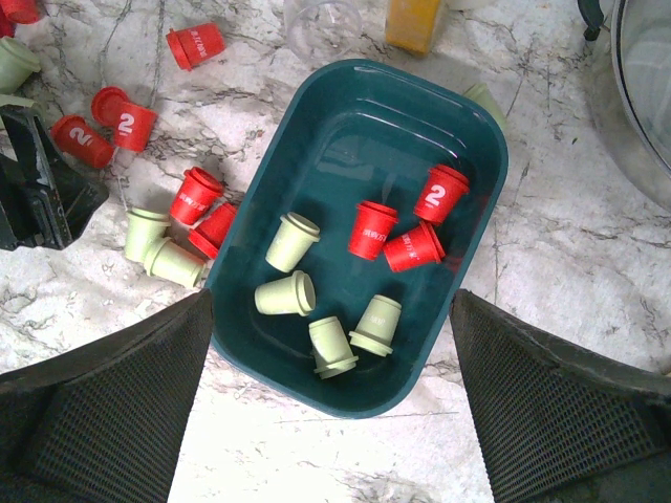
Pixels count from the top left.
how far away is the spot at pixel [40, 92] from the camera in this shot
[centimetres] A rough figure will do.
About 39 centimetres.
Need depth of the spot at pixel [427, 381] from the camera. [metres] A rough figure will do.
About 0.34 metres.
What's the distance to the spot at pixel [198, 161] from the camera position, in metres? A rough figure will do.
About 0.37 metres.
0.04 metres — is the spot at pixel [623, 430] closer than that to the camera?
No.
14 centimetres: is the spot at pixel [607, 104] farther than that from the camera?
Yes.
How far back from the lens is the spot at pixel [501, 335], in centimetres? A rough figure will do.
About 10 centimetres.
